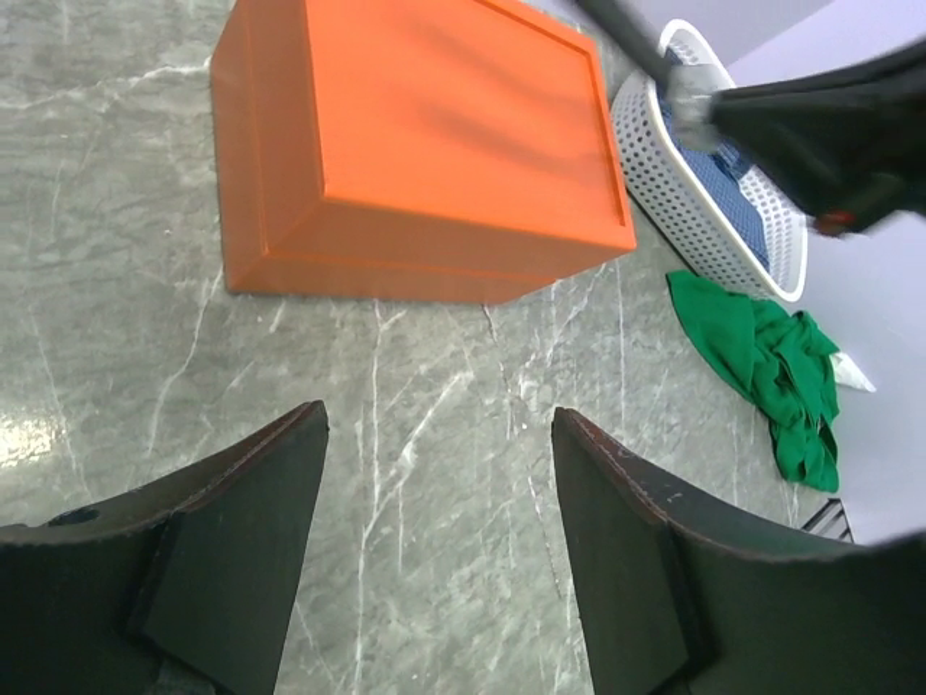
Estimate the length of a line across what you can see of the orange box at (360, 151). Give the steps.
True size ≈ 26.4 cm
Endpoints: (217, 151), (615, 151)
Size in pixels = 615 - 217 = 398 px
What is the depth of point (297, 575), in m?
0.124
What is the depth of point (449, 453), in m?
0.437
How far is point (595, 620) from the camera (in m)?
0.103
